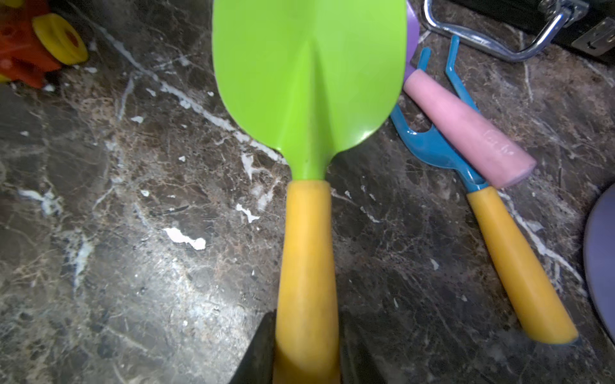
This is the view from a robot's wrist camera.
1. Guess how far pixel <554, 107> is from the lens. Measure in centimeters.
19.3 centimeters
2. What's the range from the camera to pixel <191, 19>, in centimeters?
18.1 centimeters
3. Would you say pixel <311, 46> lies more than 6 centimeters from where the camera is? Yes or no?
yes
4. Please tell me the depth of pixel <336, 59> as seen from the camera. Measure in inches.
3.3 inches
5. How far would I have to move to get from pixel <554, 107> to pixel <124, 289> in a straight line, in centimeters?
37.2 centimeters
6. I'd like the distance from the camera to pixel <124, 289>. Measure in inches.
5.6 inches
